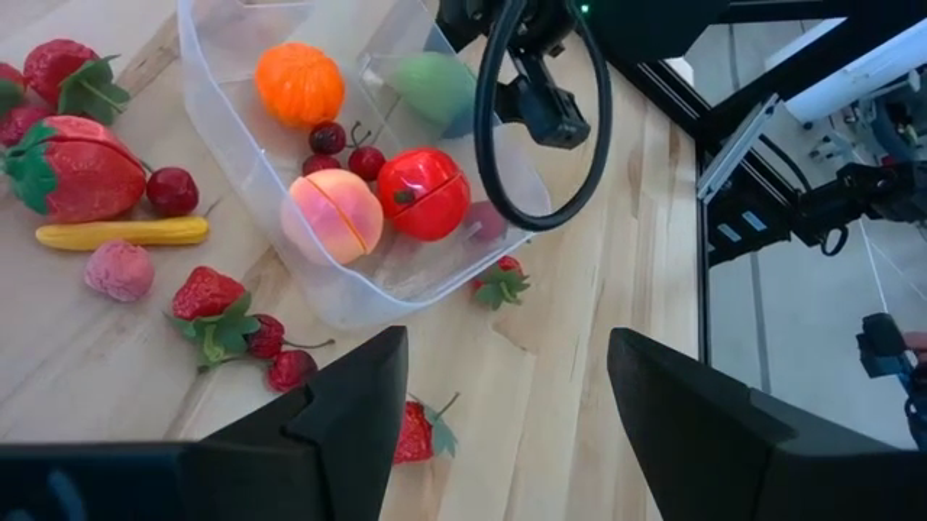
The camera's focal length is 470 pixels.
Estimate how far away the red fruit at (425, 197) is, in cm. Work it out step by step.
Actual size ≈ 5.6 cm
Edges: (395, 157), (451, 231)
Size in pixels = √((451 − 395)² + (231 − 157)²) = 93 px
Depth = focal length × actual size / size in pixels = 470 × 5.6 / 93 = 28.3 cm
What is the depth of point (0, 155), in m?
0.210
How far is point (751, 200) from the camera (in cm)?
68.8
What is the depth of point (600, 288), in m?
0.413
